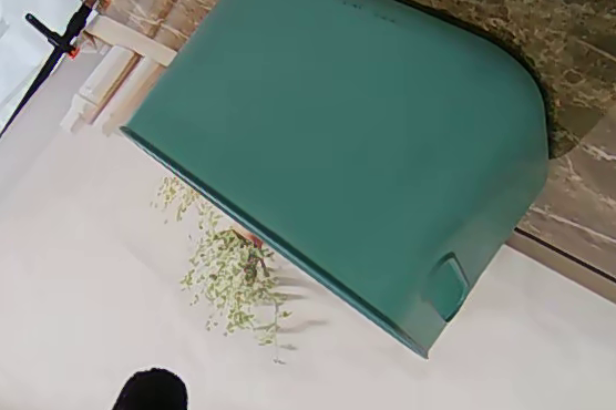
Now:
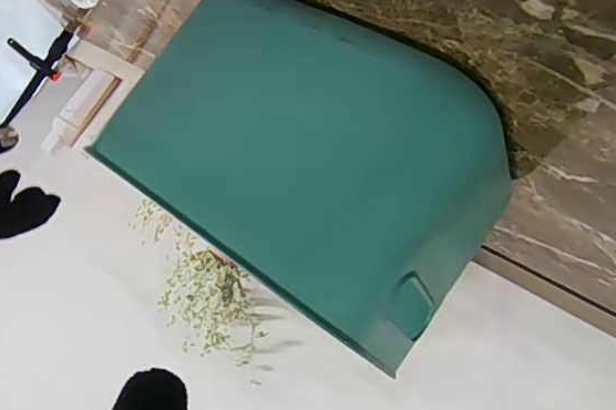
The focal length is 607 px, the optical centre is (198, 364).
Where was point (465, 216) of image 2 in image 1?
[504, 197]
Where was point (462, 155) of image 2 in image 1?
[504, 135]
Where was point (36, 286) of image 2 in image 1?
[56, 265]
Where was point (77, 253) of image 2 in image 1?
[97, 231]
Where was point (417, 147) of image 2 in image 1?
[459, 128]
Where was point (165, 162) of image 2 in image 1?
[202, 142]
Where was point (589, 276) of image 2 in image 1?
out of view
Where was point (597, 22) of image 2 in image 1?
out of view
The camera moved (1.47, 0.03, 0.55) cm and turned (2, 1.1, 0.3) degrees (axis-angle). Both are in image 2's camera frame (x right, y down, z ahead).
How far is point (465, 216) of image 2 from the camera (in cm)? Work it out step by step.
Same point in image 1: (504, 197)
Lens distortion: small
With the camera's turn undone = (504, 197) rotated by (-2, -1.1, -0.3) degrees = (486, 219)
Disparity in x = 486 - 465 = 21 px
Pixels from centre = 486 - 198 = 288 px
Depth = (focal length * move right - pixels from centre * move ahead) / disparity = (607 * 1.47 - 288 * 0.55) / 21 = (892.29 - 158.4) / 21 = 733.89 / 21 = 34.9 cm
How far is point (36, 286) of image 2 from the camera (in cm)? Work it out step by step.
Same point in image 1: (56, 265)
Lens distortion: small
With the camera's turn undone = (56, 265) rotated by (-2, -1.1, -0.3) degrees = (44, 287)
Disparity in x = 44 - 36 = 8 px, too small to triangulate
Depth by eye: about 103.3 cm
